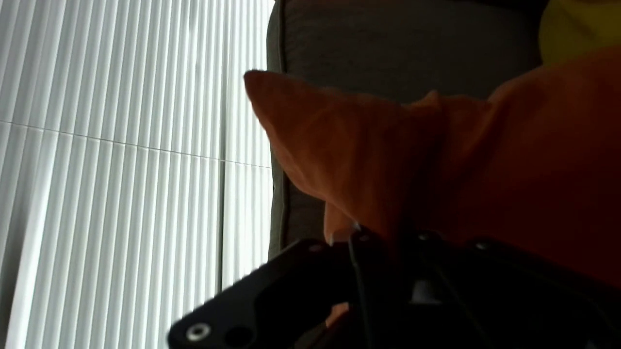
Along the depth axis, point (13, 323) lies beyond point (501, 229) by 0.352 m.
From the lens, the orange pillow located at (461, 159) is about 0.169 m away.
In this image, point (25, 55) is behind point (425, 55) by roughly 0.105 m.
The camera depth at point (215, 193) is 0.702 m.
